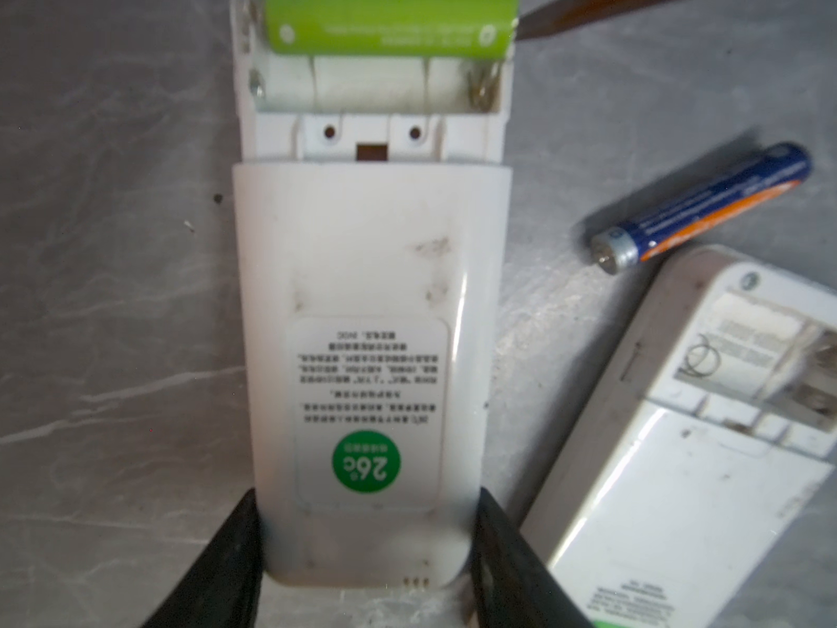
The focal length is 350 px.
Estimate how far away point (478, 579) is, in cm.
9.0
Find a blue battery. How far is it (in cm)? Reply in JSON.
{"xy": [780, 167], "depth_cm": 7.5}
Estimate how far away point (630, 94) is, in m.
0.080
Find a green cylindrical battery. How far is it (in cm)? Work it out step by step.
Pixel: (420, 27)
Opposite edges: (265, 28), (514, 28)
Size in pixels = 514 - 265 = 249 px
Real size ~ 4.4 cm
Depth = focal length * real size / size in pixels = 350 * 4.4 / 249 = 6.2 cm
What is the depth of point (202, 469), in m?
0.109
